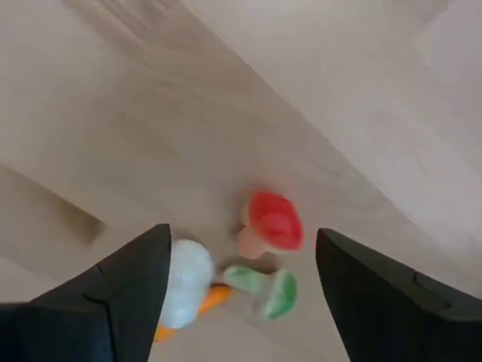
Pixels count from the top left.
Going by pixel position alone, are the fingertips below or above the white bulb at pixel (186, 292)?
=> above
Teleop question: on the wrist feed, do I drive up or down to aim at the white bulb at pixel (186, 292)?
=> down
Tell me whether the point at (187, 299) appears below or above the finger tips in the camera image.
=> below
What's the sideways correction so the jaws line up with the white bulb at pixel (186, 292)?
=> 2.3 cm left
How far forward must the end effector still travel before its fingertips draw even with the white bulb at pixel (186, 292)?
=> 2.1 cm
